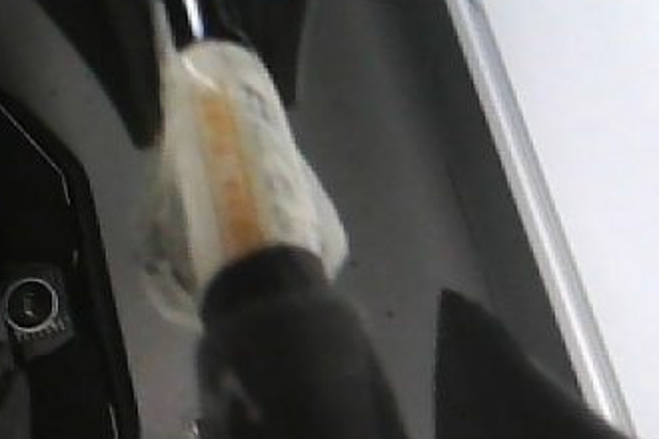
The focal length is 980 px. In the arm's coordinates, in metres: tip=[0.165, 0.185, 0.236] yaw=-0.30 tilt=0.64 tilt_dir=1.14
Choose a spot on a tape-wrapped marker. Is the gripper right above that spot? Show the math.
Tape-wrapped marker: pixel (226, 166)
Spot straight below the gripper: (244, 410)
Gap right in the image ≈ -0.001 m
Gap up in the image ≈ 0.030 m
Image right, in the arm's axes = (cos(yaw), sin(yaw)) = (cos(-0.30), sin(-0.30)) = (0.955, -0.296)
Image up, in the arm's axes = (-sin(yaw), cos(yaw)) = (0.296, 0.955)
Move = gap right × image right + gap up × image up = -0.001 × (0.955, -0.296) + 0.030 × (0.296, 0.955) = (0.008, 0.029) m
Goal = tip + move = (0.165, 0.185) + (0.008, 0.029) = (0.173, 0.214) m
Distance to move = √(0.008² + 0.029²) = 0.030 m
Lined up (within 0.02 m)? 0.030 ≥ 0.02, so no
